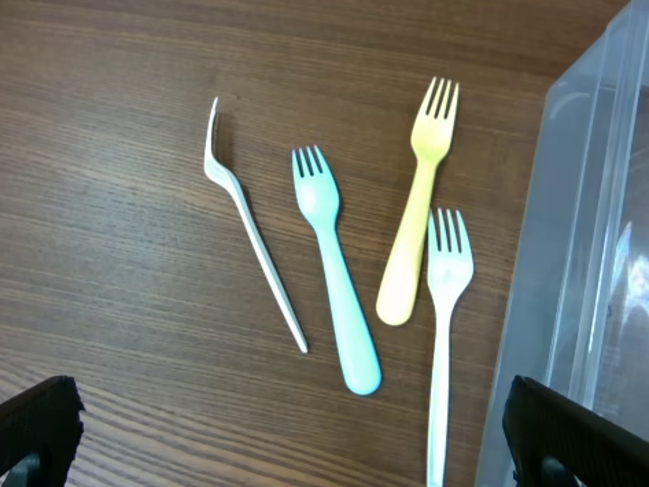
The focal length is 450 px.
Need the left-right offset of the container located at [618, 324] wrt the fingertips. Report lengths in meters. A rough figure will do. Best guess: 0.20 m to the right.
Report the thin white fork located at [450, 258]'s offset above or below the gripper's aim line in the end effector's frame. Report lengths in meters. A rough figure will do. You'd move 0.05 m down.
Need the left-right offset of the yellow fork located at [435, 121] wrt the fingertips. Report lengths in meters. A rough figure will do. Best guess: 0.09 m to the right.
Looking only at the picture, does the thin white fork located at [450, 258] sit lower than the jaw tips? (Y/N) N.
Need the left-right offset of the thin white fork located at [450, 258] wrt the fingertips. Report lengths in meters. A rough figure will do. Best guess: 0.09 m to the right.
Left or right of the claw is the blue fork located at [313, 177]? Looks like right.
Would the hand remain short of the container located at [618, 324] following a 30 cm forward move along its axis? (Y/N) N
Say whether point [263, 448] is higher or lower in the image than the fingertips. In the image, point [263, 448] appears lower than the fingertips.
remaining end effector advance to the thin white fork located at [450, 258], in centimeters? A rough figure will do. 16 cm or so.
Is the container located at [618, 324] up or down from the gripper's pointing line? Shift down.
